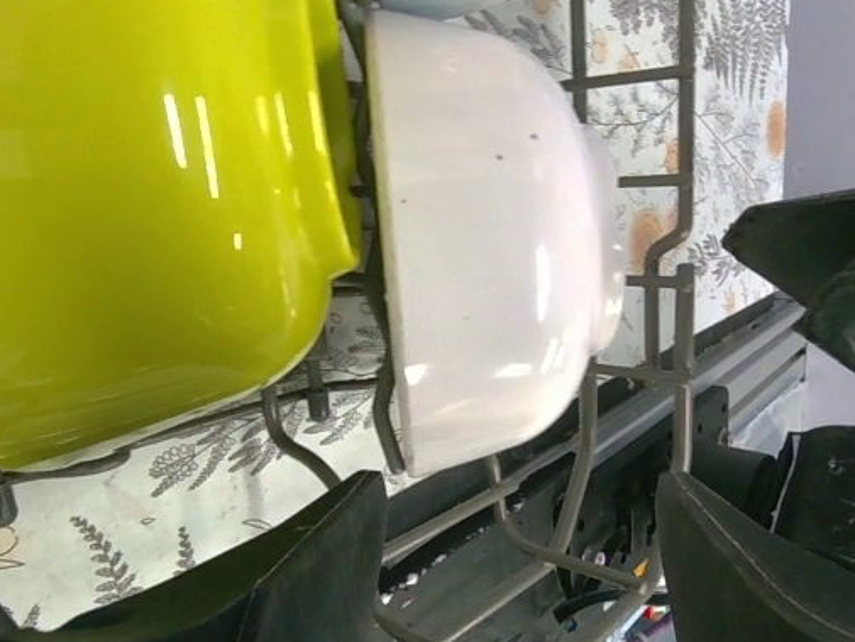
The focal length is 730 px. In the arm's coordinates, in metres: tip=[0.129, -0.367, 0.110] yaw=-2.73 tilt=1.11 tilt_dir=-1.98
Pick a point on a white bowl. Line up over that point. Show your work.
White bowl: at (491, 171)
Where the gripper would land: (450, 456)
Offset right in the picture ~ -0.004 m
Offset up in the picture ~ 0.059 m
Picture right, in the arm's axes = (cos(yaw), sin(yaw)) = (cos(-2.73), sin(-2.73)) = (-0.916, -0.400)
Picture up, in the arm's axes = (-sin(yaw), cos(yaw)) = (0.400, -0.916)
Move = offset right * picture right + offset up * picture up = -0.004 * (-0.916, -0.400) + 0.059 * (0.400, -0.916) = (0.027, -0.052) m
Target = tip + move = (0.129, -0.367) + (0.027, -0.052) = (0.156, -0.419) m
Length of the move = sqrt(0.027**2 + (-0.052)**2) = 0.059 m
Lined up already (within 0.02 m)? 0.059 >= 0.02, so no
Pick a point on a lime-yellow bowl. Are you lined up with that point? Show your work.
Lime-yellow bowl: at (88, 221)
Where the gripper would land: (450, 456)
Offset right in the picture ~ -0.076 m
Offset up in the picture ~ 0.051 m
Picture right, in the arm's axes = (cos(yaw), sin(yaw)) = (cos(-2.73), sin(-2.73)) = (-0.916, -0.400)
Picture up, in the arm's axes = (-sin(yaw), cos(yaw)) = (0.400, -0.916)
Move = offset right * picture right + offset up * picture up = -0.076 * (-0.916, -0.400) + 0.051 * (0.400, -0.916) = (0.090, -0.016) m
Target = tip + move = (0.129, -0.367) + (0.090, -0.016) = (0.219, -0.383) m
Length of the move = sqrt(0.090**2 + (-0.016)**2) = 0.091 m
Lined up (within 0.02 m)? 0.091 >= 0.02, so no
